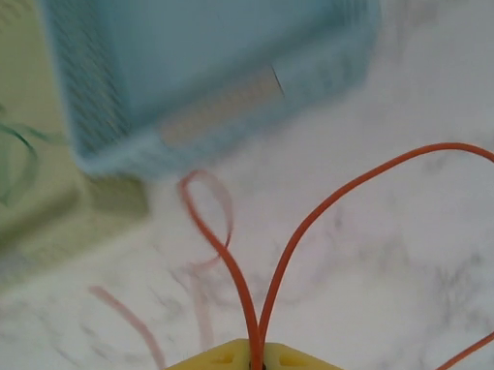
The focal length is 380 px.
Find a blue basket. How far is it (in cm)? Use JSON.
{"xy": [174, 67], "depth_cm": 33.3}
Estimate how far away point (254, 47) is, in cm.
31.0
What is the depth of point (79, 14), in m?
0.326
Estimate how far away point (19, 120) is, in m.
0.393
